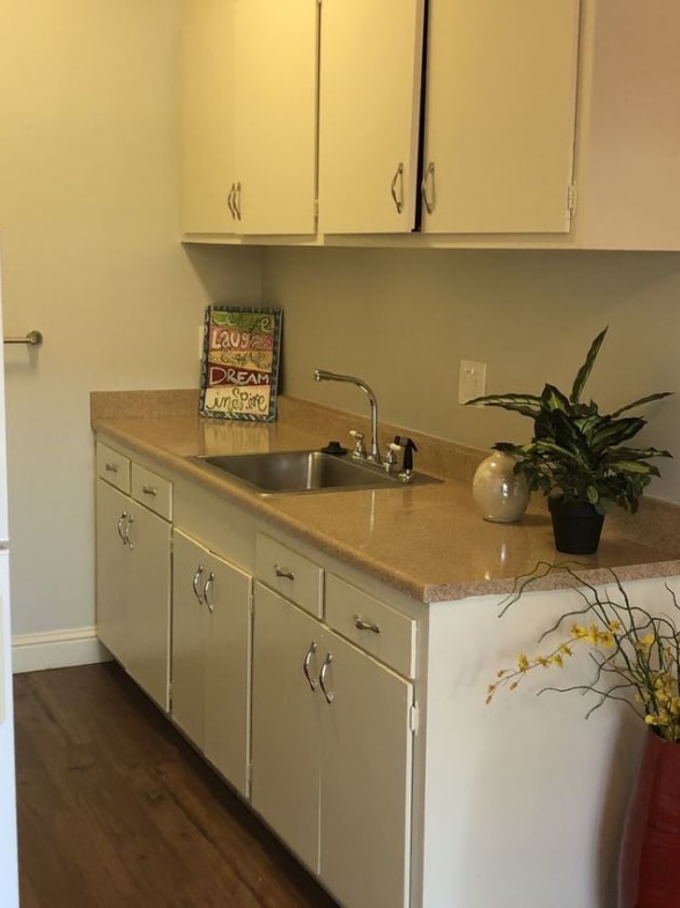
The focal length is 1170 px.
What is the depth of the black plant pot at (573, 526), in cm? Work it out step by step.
Edge pixels: (576, 499), (576, 556)
Physical size ≈ 10.9 cm
Size in the image = 556 − 499 = 57 px
Depth = focal length × physical size / size in the image = 1170 × 10.9 / 57 = 223.7 cm
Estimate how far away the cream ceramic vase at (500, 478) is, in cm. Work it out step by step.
Edge pixels: (501, 442), (501, 524)
Physical size ≈ 17.4 cm
Size in the image = 524 − 442 = 82 px
Depth = focal length × physical size / size in the image = 1170 × 17.4 / 82 = 248.3 cm
